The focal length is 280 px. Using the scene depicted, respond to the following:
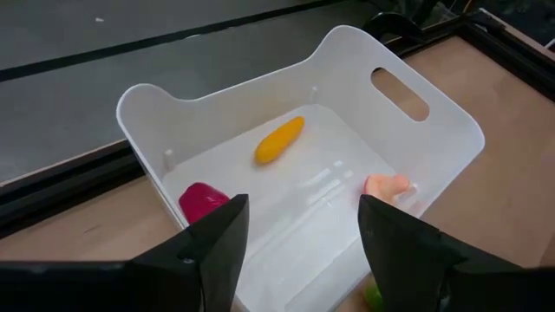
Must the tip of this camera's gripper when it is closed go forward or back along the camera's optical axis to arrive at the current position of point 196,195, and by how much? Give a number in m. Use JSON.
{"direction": "forward", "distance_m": 0.064}

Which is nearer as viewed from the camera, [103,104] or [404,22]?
[404,22]

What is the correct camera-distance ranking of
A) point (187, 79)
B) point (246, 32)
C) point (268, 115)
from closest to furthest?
point (268, 115) → point (187, 79) → point (246, 32)

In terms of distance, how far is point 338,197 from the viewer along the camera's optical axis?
22.8cm

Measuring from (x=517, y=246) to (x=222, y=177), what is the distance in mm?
260

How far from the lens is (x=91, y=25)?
143.1 centimetres

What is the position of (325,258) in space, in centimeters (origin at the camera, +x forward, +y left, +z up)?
(19.7, -3.2, -7.0)

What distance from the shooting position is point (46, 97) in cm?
114.3

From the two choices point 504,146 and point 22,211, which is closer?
point 22,211

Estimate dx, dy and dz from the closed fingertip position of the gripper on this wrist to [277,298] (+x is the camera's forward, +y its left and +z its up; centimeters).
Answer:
(6.7, 1.1, -6.9)

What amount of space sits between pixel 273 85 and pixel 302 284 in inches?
5.77

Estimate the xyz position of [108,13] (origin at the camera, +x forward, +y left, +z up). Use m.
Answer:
(1.516, 0.934, 0.794)

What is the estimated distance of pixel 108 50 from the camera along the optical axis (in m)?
1.364

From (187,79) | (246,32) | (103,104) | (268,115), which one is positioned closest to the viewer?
(268,115)

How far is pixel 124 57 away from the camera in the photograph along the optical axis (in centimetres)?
136.1

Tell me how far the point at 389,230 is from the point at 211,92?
1.376 meters

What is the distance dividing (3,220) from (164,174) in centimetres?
8.8

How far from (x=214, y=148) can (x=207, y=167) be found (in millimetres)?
19

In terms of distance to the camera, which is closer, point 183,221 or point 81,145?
point 183,221

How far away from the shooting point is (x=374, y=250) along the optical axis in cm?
9.1

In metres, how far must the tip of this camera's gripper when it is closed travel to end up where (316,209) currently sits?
0.111

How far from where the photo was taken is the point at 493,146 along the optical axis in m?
0.314

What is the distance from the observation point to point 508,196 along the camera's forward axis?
0.903 feet

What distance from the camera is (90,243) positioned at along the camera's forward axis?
0.563 feet

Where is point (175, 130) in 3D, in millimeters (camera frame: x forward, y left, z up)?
(184, 68, 19)

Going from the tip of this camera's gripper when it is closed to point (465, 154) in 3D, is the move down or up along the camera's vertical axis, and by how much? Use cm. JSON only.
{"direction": "up", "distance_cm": 2.2}

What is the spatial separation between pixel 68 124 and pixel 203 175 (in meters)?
1.187
